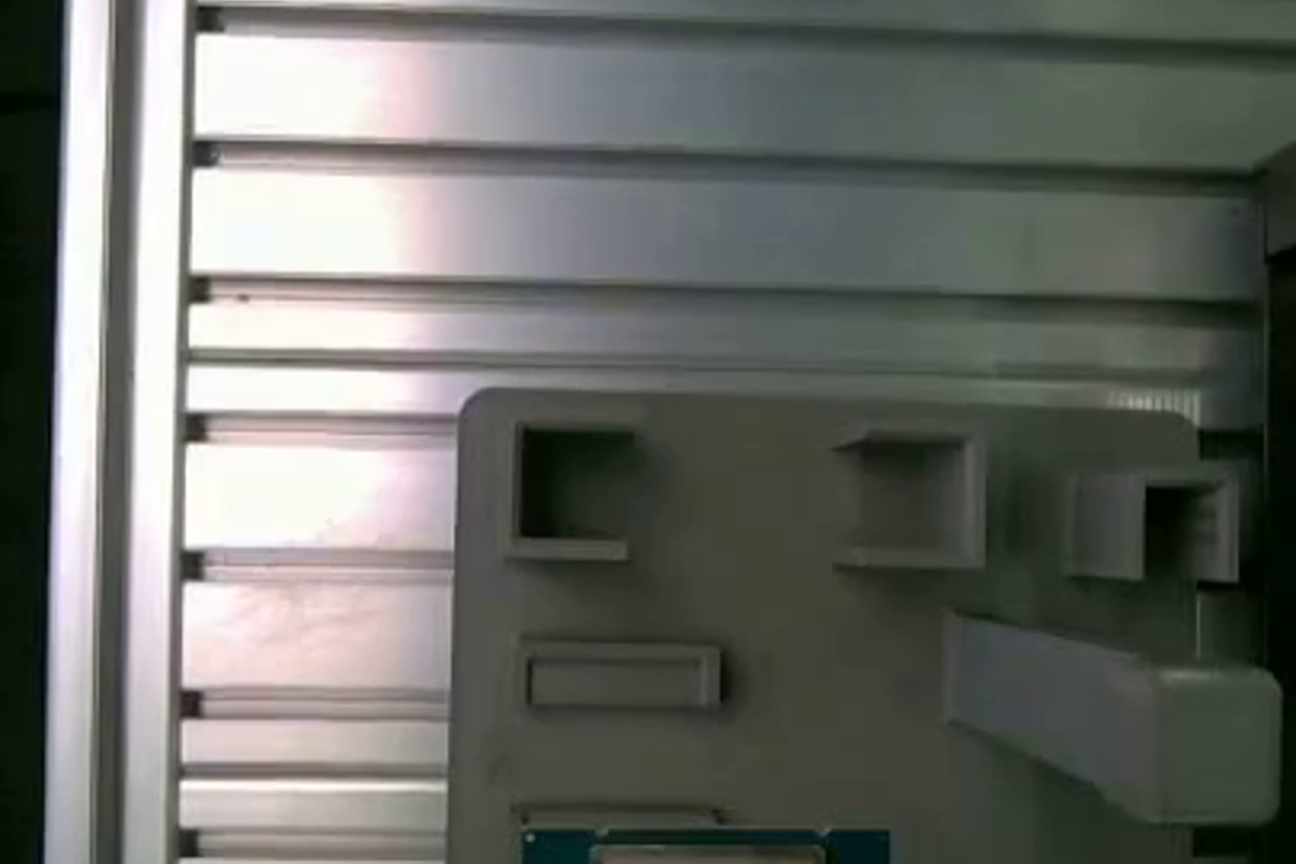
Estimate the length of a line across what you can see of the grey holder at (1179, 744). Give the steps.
True span ≈ 2.8 cm
Opposite edges: (1097, 790), (1121, 652)
Span in the image = √((1121 − 1097)² + (790 − 652)²) = 140 px
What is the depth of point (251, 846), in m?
0.366
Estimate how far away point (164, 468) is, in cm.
36.6
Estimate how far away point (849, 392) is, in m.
0.378
